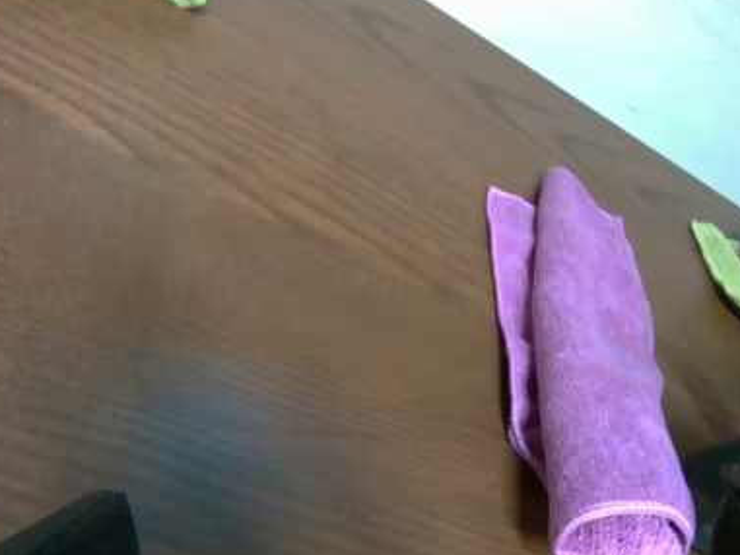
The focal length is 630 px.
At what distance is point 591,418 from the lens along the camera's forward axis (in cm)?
27.6

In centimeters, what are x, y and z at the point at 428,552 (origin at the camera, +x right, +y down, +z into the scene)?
(2.4, 11.0, 24.7)

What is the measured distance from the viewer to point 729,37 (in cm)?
61.3

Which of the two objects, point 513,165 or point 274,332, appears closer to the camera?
point 274,332

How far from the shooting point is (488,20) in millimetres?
608

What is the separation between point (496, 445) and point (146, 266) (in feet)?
0.583

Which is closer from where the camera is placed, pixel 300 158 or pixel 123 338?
pixel 123 338

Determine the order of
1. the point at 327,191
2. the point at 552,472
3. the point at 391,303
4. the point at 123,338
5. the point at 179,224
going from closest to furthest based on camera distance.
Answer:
1. the point at 123,338
2. the point at 552,472
3. the point at 179,224
4. the point at 391,303
5. the point at 327,191

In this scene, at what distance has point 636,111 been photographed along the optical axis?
0.668 m

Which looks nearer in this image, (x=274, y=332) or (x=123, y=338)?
(x=123, y=338)

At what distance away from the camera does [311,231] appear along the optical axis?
0.322 metres

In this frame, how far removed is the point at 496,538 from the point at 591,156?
1.326 ft

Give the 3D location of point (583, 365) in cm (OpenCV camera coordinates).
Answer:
(10.5, 4.3, 30.2)

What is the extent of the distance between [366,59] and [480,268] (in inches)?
7.21

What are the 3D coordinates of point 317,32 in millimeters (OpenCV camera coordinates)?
(-35, -170, 444)

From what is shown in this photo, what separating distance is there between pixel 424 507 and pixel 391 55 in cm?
34.4

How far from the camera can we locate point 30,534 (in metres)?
0.079

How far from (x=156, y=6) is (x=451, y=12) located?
0.324 meters

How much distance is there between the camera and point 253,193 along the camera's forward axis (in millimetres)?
318

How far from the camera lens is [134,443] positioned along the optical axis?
0.218 meters

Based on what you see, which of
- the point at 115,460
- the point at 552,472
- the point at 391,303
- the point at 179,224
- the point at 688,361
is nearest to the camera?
the point at 115,460

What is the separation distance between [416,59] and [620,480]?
362 millimetres

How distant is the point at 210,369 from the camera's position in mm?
249
